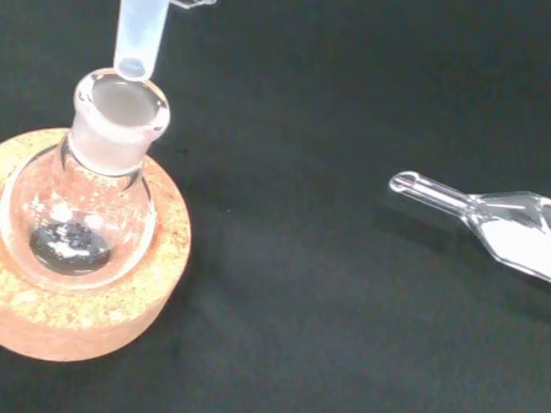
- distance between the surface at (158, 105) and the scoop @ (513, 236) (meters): 0.211
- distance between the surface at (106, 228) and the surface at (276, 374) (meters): 0.090
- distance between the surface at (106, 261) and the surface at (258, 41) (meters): 0.171
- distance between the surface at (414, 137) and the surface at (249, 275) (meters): 0.128
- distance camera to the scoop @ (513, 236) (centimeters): 36.0
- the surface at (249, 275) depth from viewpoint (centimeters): 30.6
